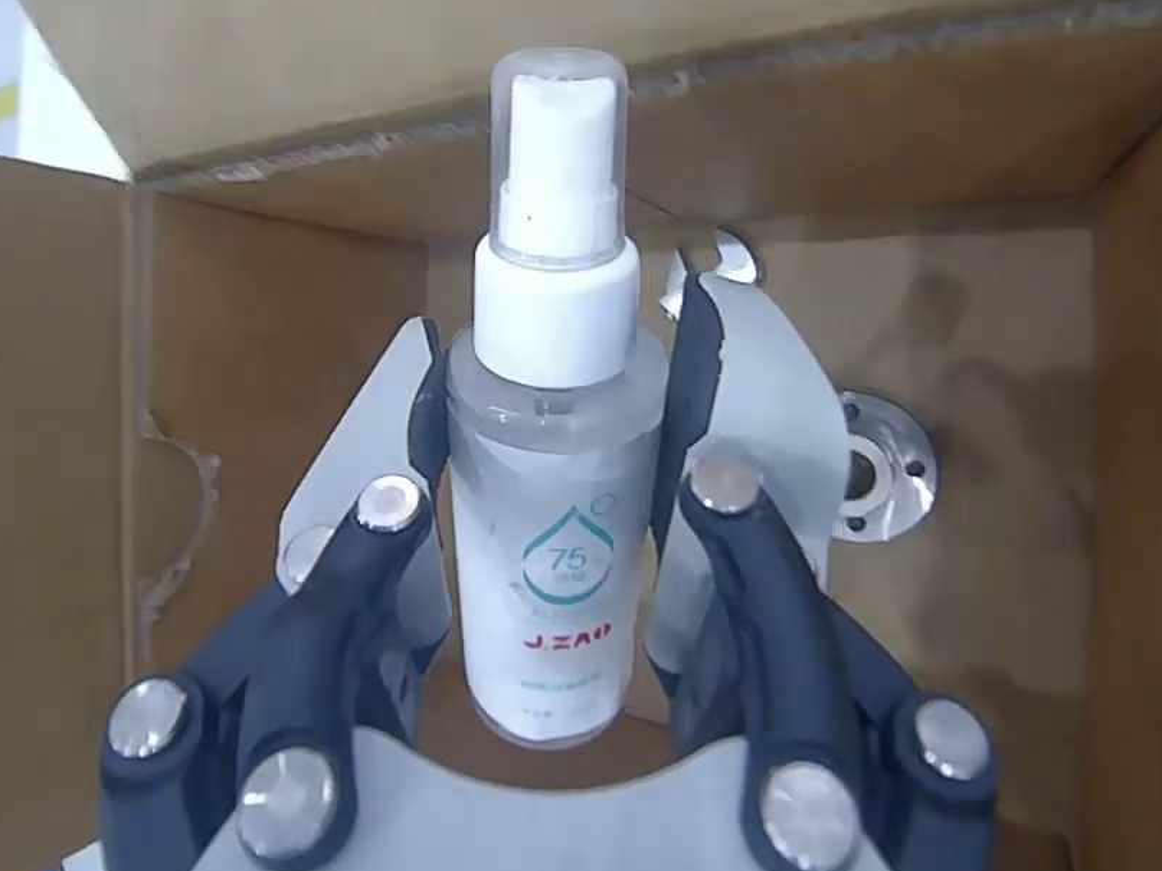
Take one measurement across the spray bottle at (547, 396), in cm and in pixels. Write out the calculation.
True span ≈ 3.2 cm
Endpoints: (450, 386), (661, 409)
Span in the image = √((661 − 450)² + (409 − 386)²) = 212 px
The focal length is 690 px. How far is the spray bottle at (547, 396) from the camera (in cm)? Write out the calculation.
Depth = focal length × true span ÷ span in the image = 690 × 3.2 ÷ 212 = 10.4 cm
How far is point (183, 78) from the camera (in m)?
0.20
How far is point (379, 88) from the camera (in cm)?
17.1
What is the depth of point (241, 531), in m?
0.27
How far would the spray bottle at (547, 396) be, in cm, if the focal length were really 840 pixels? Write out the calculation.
Depth = focal length × true span ÷ span in the image = 840 × 3.2 ÷ 212 = 12.7 cm
